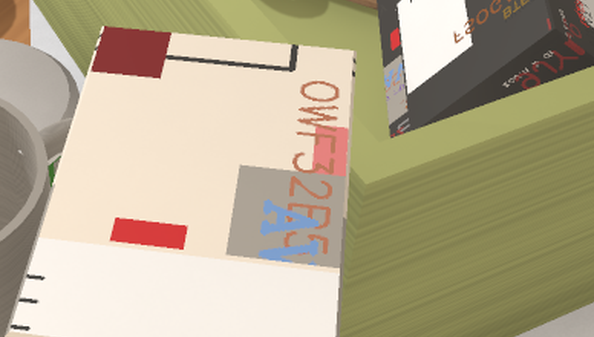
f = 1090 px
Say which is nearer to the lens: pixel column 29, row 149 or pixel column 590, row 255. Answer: pixel column 29, row 149
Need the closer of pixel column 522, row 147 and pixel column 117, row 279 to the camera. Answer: pixel column 117, row 279
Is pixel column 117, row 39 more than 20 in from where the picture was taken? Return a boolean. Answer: False
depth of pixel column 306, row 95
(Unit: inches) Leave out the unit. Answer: 9.9
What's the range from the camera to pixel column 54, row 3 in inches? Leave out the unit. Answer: 20.3
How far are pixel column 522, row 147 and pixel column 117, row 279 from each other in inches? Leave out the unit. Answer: 6.4
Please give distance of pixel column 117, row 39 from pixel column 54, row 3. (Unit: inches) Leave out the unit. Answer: 10.6
